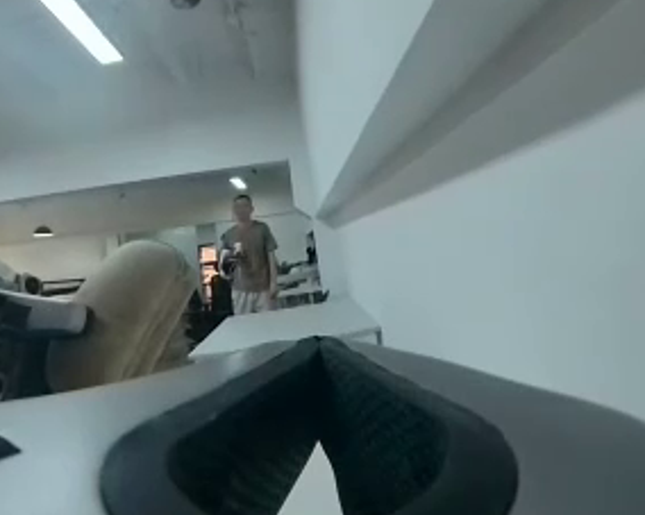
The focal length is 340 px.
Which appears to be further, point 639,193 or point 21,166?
point 21,166

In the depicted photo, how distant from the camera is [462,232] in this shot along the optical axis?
0.760 meters

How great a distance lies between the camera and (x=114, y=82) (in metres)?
3.245

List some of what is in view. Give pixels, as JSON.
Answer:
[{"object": "case", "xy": [130, 307]}]

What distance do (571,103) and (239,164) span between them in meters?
3.438

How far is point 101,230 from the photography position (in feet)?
20.379

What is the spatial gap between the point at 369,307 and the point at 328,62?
1526 mm

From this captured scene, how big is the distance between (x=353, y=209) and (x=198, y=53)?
90.52 inches

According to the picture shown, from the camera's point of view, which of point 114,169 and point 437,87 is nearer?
point 437,87

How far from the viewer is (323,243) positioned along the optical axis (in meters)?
3.514

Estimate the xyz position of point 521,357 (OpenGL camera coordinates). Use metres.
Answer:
(0.364, -0.198, -0.597)

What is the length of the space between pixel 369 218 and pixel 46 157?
13.200ft

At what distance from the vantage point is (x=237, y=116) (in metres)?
3.426

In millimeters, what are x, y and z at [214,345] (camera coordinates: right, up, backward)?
(-617, -525, -1972)

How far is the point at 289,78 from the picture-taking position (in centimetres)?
341.9

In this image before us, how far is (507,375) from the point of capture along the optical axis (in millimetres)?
659

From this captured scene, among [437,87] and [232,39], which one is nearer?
[437,87]

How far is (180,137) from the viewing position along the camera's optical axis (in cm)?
341.4
